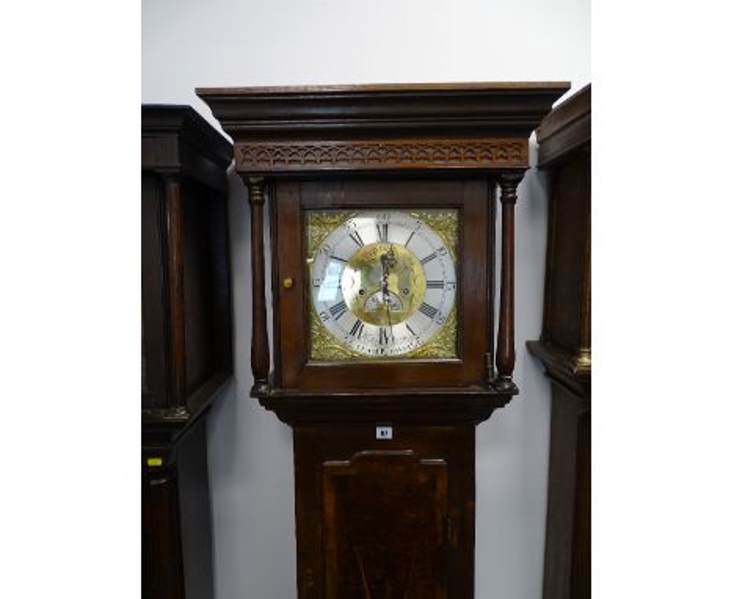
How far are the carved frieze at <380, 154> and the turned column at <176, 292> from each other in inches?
I'd say 18.7 in.

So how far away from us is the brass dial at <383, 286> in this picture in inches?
Somewhere near 44.7 in.

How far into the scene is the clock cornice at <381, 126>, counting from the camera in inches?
The depth is 41.2 in.

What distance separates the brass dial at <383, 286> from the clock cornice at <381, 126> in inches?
roughly 11.8 in

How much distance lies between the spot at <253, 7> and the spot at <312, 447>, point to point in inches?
It comes to 40.4 in.

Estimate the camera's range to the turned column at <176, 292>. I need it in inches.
Its depth is about 44.3 in.

